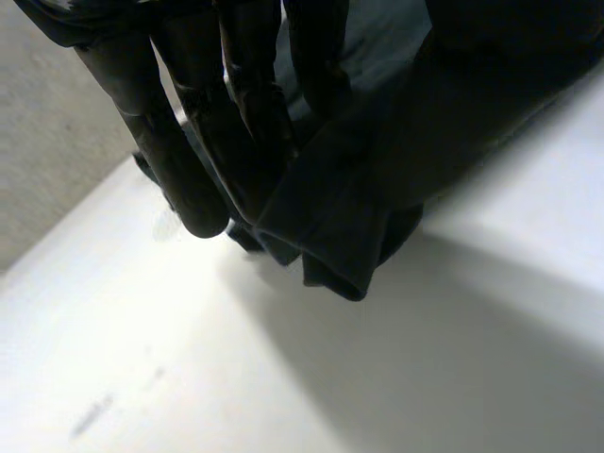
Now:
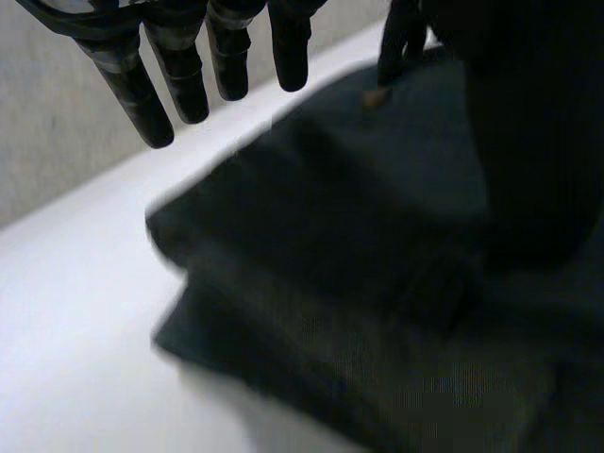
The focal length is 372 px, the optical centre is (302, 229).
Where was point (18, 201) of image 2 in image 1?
[55, 204]
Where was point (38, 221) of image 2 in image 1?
[78, 213]
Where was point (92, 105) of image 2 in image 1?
[96, 103]
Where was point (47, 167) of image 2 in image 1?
[72, 168]
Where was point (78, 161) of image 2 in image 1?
[97, 157]
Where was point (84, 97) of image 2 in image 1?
[88, 97]
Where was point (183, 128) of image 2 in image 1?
[181, 107]
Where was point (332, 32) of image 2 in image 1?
out of view
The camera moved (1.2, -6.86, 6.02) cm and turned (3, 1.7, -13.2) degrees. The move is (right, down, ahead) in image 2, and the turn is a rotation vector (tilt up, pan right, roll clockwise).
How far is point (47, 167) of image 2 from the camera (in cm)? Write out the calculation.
Match in image 1: (72, 168)
Lens distortion: small
Corrected for the turn = (72, 168) rotated by (-3, -1.7, 13.2) degrees = (77, 134)
Shift in y = 134 − 167 = -33 px
Pixels from centre = 134 − 229 = -95 px
Depth = (focal length × move down − pixels from centre × move ahead) ÷ shift = (372 × (-6.86) − (-95) × 6.02) ÷ (-33) = (-2551.92 − (-571.9)) ÷ (-33) = -1980.02 ÷ (-33) = 60.0 cm
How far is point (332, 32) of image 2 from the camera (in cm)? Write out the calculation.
Match in image 1: out of view, so can't triangulate
Estimated depth ≈ 73.0 cm
